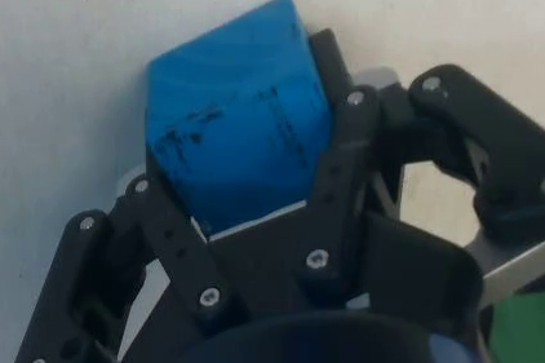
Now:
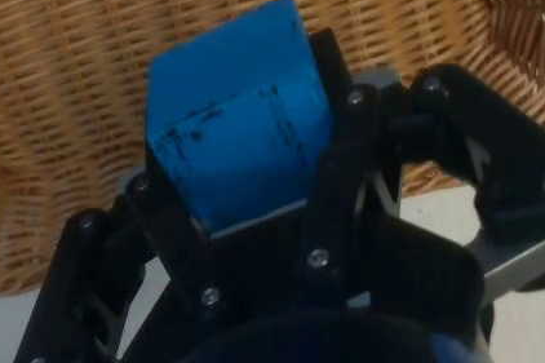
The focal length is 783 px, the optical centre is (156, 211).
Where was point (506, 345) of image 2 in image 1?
out of view
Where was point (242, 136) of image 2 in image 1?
moved
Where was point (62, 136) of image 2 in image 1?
out of view
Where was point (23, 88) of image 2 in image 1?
out of view
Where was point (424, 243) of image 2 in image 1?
on the gripper
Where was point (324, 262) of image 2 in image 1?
moved
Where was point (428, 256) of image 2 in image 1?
on the gripper
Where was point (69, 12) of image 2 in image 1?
out of view
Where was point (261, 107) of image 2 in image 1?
moved
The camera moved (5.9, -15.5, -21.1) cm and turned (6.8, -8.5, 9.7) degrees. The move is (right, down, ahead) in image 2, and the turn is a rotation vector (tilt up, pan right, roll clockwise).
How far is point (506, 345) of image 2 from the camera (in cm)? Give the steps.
In image 1: out of view, so can't triangulate
Depth by eye ≈ 43.1 cm
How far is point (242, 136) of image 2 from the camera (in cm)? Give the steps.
In image 1: it moved, so can't triangulate
Depth by eye ≈ 18.3 cm
